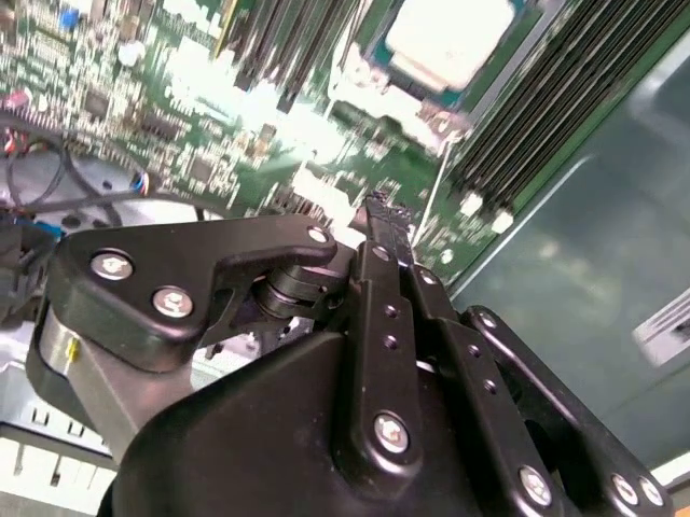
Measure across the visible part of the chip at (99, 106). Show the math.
Actual size ≈ 1.2 cm
Opposite edges: (84, 101), (108, 109)
Apparent size = √((108 − 84)² + (109 − 101)²) = 25 px
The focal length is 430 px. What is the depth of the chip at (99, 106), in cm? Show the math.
Distance = focal length × actual size / apparent size = 430 × 1.2 / 25 = 20.6 cm
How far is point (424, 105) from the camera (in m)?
0.20
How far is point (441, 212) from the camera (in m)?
0.24
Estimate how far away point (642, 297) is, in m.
0.15
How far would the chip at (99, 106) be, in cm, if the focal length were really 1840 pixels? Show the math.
Distance = focal length × actual size / apparent size = 1840 × 1.2 / 25 = 88.3 cm
